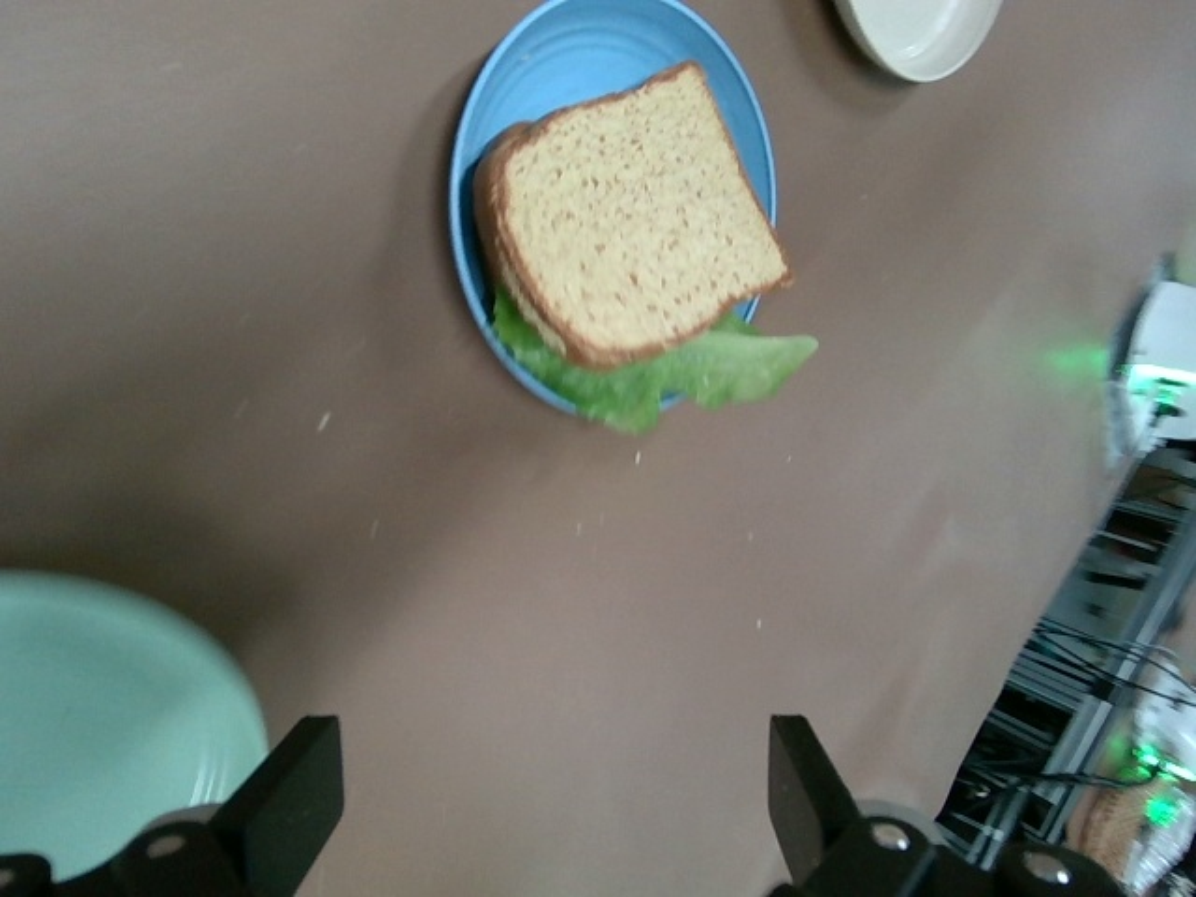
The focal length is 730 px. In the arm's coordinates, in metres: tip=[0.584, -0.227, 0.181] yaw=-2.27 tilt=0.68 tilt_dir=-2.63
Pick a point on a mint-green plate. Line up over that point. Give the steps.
Mint-green plate: at (131, 718)
Going straight down, the gripper lands at: (309, 496)
Error right in the picture ≈ -0.080 m
Error up in the picture ≈ -0.069 m
Picture right, in the arm's axes = (cos(yaw), sin(yaw)) = (cos(-2.27), sin(-2.27)) = (-0.644, -0.765)
Picture up, in the arm's axes = (-sin(yaw), cos(yaw)) = (0.765, -0.644)
Move = error right × picture right + error up × picture up = -0.080 × (-0.644, -0.765) + (-0.069) × (0.765, -0.644) = (-0.001, 0.106) m
Target = tip + move = (0.584, -0.227) + (-0.001, 0.106) = (0.583, -0.121) m
Length of the move = √((-0.001)² + 0.106²) = 0.106 m
Lined up before the move (within 0.02 m)? 0.106 ≥ 0.02, so no
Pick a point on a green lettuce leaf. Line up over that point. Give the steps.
Green lettuce leaf: at (724, 365)
Going straight down, the gripper lands at: (309, 496)
Error right in the picture ≈ 0.194 m
Error up in the picture ≈ 0.039 m
Picture right, in the arm's axes = (cos(yaw), sin(yaw)) = (cos(-2.27), sin(-2.27)) = (-0.644, -0.765)
Picture up, in the arm's axes = (-sin(yaw), cos(yaw)) = (0.765, -0.644)
Move = error right × picture right + error up × picture up = 0.194 × (-0.644, -0.765) + 0.039 × (0.765, -0.644) = (-0.095, -0.174) m
Target = tip + move = (0.584, -0.227) + (-0.095, -0.174) = (0.489, -0.401) m
Length of the move = √((-0.095)² + (-0.174)²) = 0.198 m
Lined up before the move (within 0.02 m)? 0.198 ≥ 0.02, so no
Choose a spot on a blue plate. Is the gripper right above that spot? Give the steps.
Blue plate: at (574, 51)
Going straight down, the gripper lands at: (309, 496)
Error right in the picture ≈ 0.145 m
Error up in the picture ≈ 0.186 m
Picture right, in the arm's axes = (cos(yaw), sin(yaw)) = (cos(-2.27), sin(-2.27)) = (-0.644, -0.765)
Picture up, in the arm's axes = (-sin(yaw), cos(yaw)) = (0.765, -0.644)
Move = error right × picture right + error up × picture up = 0.145 × (-0.644, -0.765) + 0.186 × (0.765, -0.644) = (0.049, -0.231) m
Target = tip + move = (0.584, -0.227) + (0.049, -0.231) = (0.633, -0.458) m
Length of the move = √(0.049² + (-0.231)²) = 0.236 m
Lined up (within 0.02 m)? 0.236 ≥ 0.02, so no
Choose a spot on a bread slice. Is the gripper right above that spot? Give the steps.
Bread slice: at (625, 228)
Going straight down, the gripper lands at: (309, 496)
Error right in the picture ≈ 0.136 m
Error up in the picture ≈ 0.107 m
Picture right, in the arm's axes = (cos(yaw), sin(yaw)) = (cos(-2.27), sin(-2.27)) = (-0.644, -0.765)
Picture up, in the arm's axes = (-sin(yaw), cos(yaw)) = (0.765, -0.644)
Move = error right × picture right + error up × picture up = 0.136 × (-0.644, -0.765) + 0.107 × (0.765, -0.644) = (-0.006, -0.173) m
Target = tip + move = (0.584, -0.227) + (-0.006, -0.173) = (0.578, -0.400) m
Length of the move = √((-0.006)² + (-0.173)²) = 0.173 m
Lined up (within 0.02 m)? 0.173 ≥ 0.02, so no
